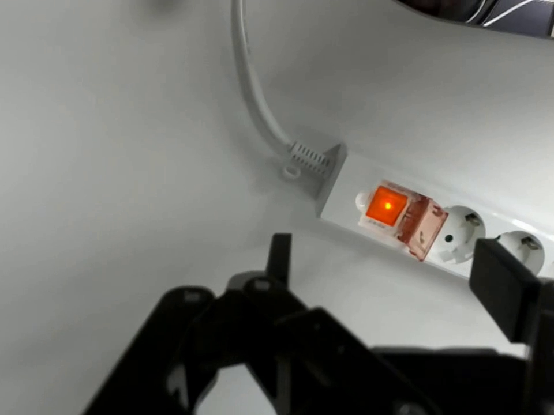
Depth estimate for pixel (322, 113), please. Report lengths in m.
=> Approximately 0.283 meters
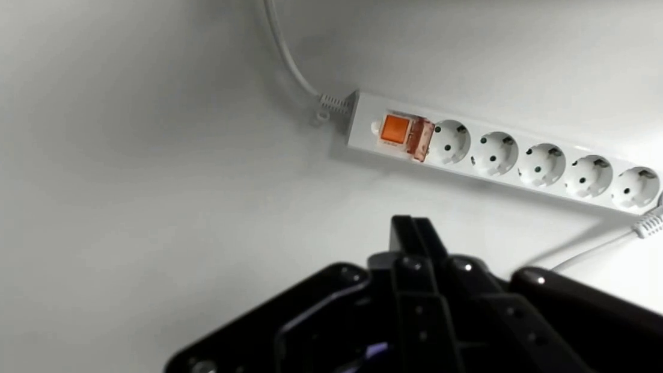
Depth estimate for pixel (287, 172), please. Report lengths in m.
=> Approximately 0.432 meters
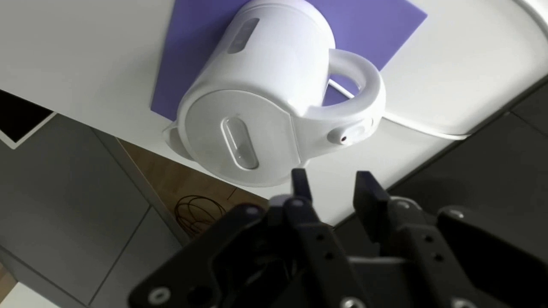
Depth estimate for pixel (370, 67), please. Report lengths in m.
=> Approximately 0.298 meters
